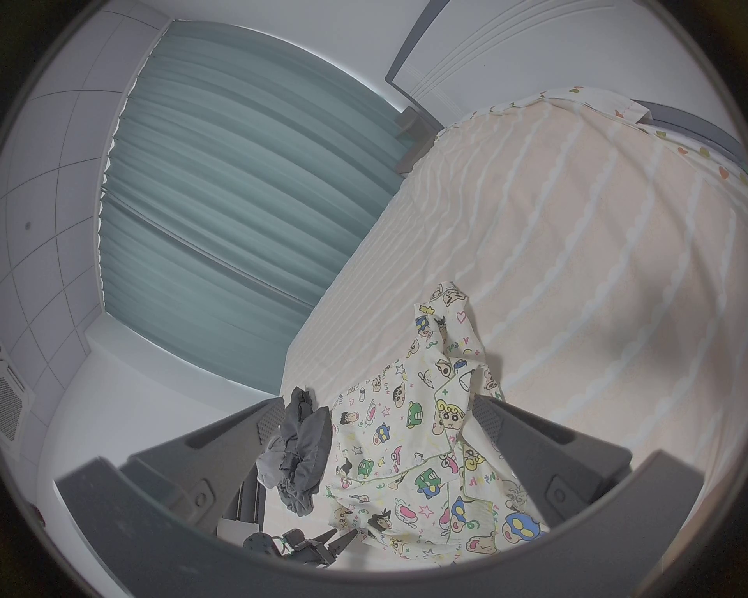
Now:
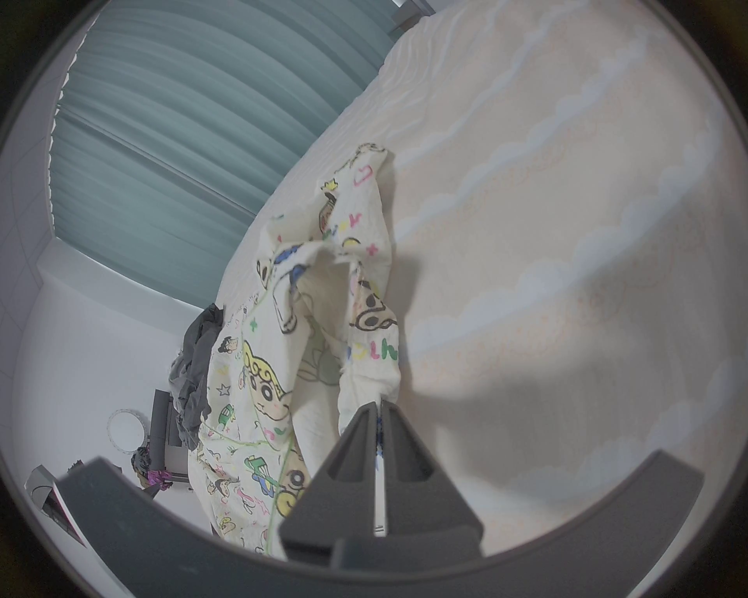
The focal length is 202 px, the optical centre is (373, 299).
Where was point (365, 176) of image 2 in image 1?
[464, 317]
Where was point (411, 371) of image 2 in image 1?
[506, 394]
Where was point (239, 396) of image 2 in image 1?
[378, 449]
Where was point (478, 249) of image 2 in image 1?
[519, 347]
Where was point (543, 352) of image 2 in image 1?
[544, 376]
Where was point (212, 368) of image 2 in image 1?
[342, 436]
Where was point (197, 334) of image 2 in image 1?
[298, 414]
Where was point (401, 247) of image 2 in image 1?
[488, 349]
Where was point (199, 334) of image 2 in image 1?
[301, 413]
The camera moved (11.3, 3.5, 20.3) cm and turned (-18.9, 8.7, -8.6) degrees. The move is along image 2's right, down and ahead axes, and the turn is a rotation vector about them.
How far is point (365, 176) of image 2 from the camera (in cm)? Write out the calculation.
Same point in image 1: (464, 317)
Lens distortion: too large to triangulate
Depth ≈ 14.5 cm
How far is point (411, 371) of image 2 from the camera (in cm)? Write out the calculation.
Same point in image 1: (506, 394)
Lens distortion: too large to triangulate
Depth ≈ 9.9 cm
